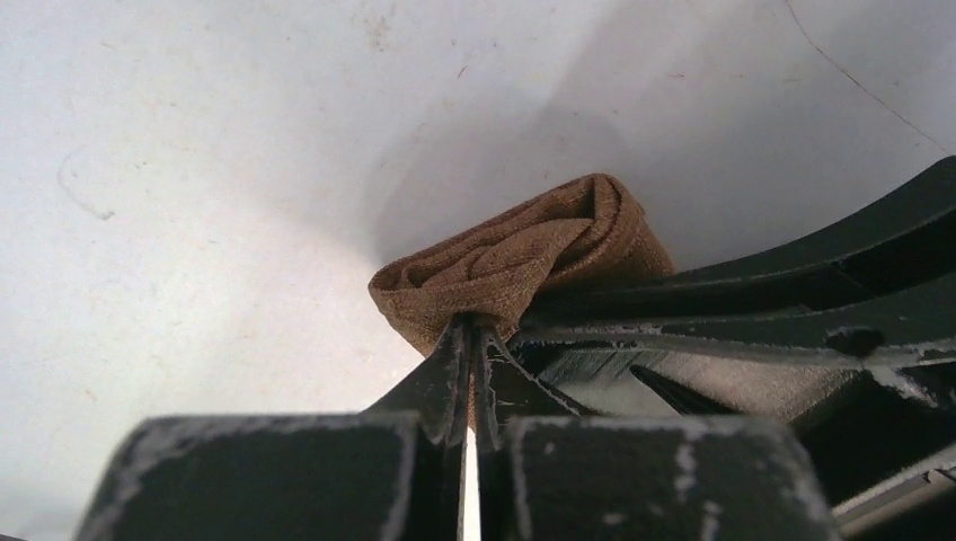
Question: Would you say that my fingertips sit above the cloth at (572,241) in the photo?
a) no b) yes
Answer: a) no

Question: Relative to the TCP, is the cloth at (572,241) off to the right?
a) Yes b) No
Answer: a) Yes

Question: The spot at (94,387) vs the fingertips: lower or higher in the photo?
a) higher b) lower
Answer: b) lower

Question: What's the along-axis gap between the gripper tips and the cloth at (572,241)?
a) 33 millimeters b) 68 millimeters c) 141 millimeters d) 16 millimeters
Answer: d) 16 millimeters

